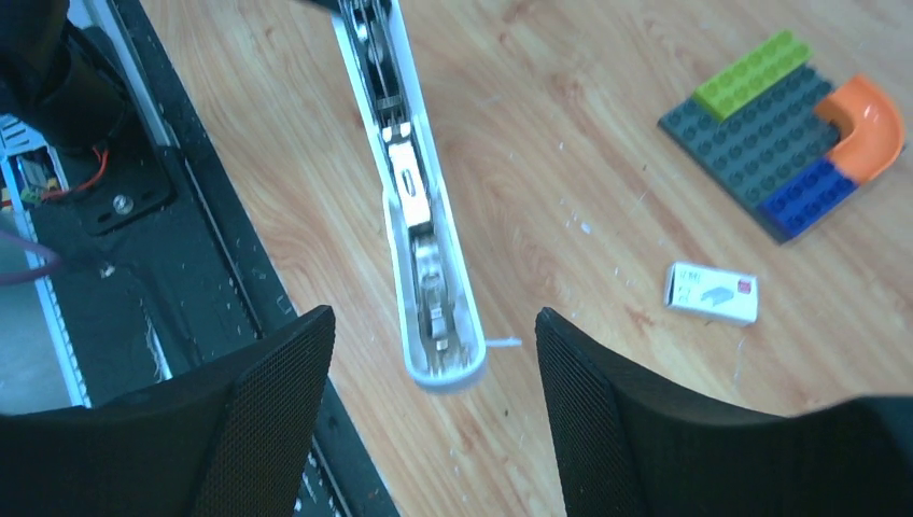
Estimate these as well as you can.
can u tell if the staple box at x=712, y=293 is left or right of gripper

Right.

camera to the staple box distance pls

30.5 cm.

